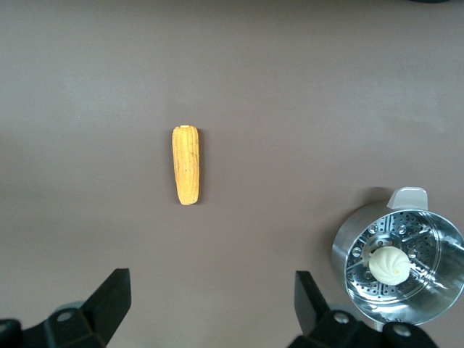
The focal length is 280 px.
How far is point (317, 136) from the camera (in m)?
0.567
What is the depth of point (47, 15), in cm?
53.6
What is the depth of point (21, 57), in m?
0.548
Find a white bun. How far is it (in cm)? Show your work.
Location: (390, 264)
Edges: (389, 246), (389, 286)
Apparent size = 286 - 246 = 40 px
Physical size ~ 7.9 cm
Depth = focal length * physical size / apparent size = 280 * 7.9 / 40 = 55.3 cm
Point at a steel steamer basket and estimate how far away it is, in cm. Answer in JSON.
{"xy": [348, 254], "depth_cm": 52.1}
